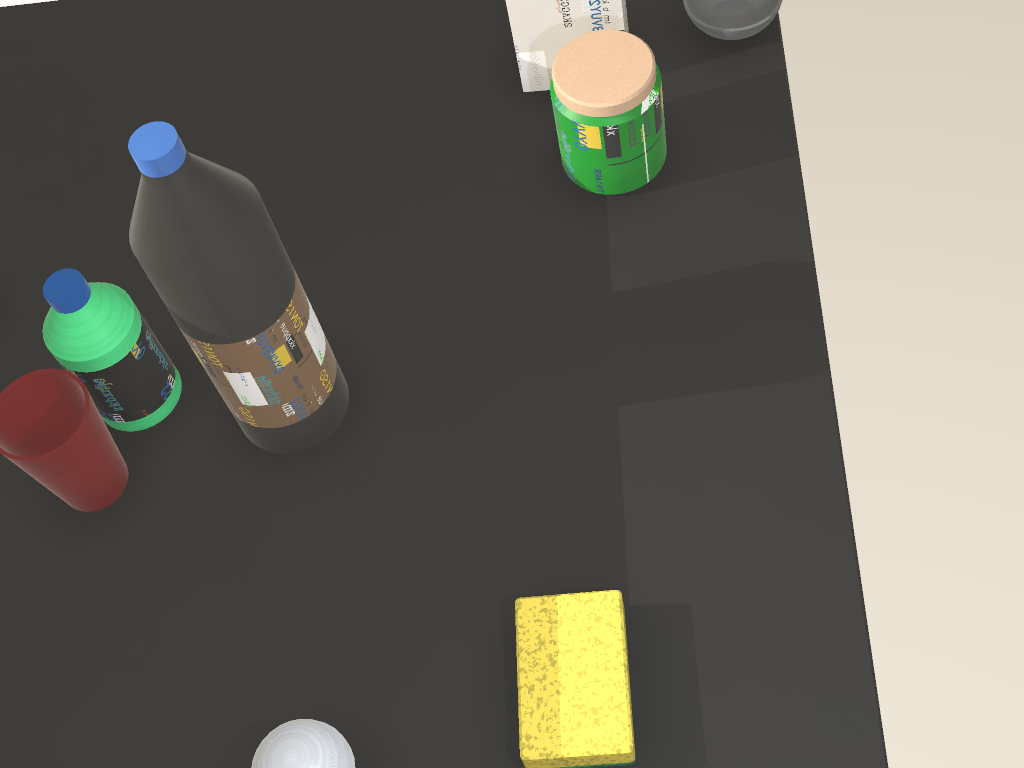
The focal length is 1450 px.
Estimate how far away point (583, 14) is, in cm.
117.0
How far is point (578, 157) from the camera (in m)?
1.147
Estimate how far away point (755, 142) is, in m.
1.187
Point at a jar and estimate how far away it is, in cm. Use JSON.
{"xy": [609, 111], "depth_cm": 109.3}
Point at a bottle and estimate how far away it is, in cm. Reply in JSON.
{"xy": [234, 293], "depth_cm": 92.4}
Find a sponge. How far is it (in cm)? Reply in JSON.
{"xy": [574, 681], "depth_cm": 94.1}
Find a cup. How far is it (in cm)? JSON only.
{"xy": [47, 425], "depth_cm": 107.7}
